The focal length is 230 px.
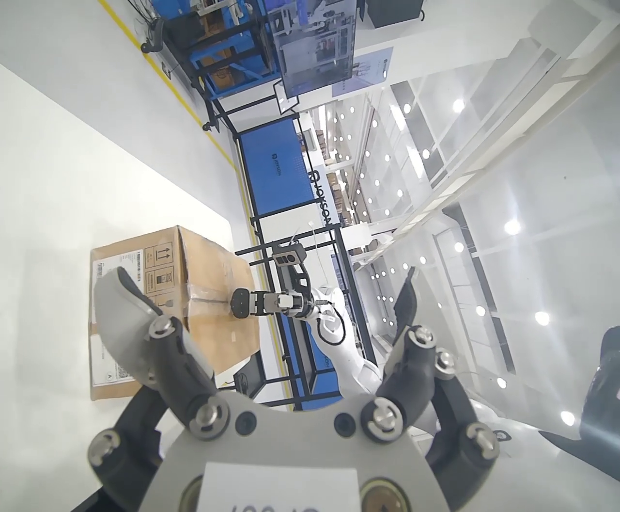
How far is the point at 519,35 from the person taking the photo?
2845 mm

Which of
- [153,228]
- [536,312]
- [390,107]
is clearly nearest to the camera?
[153,228]

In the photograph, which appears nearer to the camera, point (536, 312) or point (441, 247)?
point (536, 312)

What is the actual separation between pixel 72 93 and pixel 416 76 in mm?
4223

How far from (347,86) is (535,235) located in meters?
3.865

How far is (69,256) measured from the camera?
331 millimetres

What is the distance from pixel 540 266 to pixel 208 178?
5.191 metres

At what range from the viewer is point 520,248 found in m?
3.813

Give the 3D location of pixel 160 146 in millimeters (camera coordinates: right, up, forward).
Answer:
(-1056, 887, 1757)

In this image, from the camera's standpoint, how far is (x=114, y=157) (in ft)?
1.499

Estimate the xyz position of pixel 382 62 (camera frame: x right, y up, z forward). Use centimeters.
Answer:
(117.9, 270.5, 302.6)

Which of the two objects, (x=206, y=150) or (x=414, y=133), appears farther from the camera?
(x=414, y=133)

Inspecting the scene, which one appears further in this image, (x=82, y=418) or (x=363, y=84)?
(x=363, y=84)

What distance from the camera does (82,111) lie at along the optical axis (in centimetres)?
110.1

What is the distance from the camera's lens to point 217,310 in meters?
0.406

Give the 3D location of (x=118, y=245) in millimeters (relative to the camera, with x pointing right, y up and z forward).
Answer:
(-281, 23, 358)

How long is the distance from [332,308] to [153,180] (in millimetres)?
537

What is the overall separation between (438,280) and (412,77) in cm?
402.6

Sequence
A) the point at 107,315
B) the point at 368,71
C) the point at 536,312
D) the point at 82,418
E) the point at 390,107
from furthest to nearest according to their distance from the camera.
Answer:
the point at 390,107 → the point at 536,312 → the point at 368,71 → the point at 82,418 → the point at 107,315

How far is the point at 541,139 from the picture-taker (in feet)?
11.143

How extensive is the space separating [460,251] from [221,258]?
5522 millimetres

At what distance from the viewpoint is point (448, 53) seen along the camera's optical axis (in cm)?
304.9

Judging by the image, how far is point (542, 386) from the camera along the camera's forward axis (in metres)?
3.641
